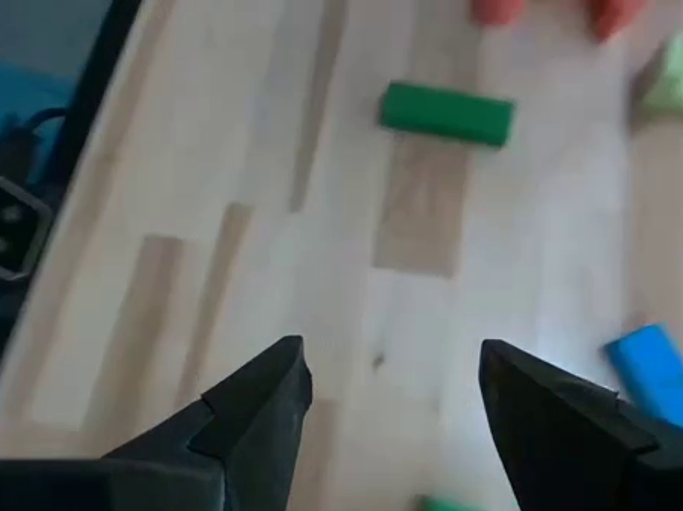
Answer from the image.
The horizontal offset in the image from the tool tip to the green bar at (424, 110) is 3 centimeters to the right.
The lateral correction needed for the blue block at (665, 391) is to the right.
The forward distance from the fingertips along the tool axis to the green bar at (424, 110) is 20 centimeters.
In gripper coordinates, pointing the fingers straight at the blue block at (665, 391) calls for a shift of 14 centimeters to the right and 7 centimeters down.
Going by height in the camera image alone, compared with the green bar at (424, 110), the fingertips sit lower.
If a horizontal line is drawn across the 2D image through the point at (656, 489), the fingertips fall above it.
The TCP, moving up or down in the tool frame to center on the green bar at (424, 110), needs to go 5 centimeters up.
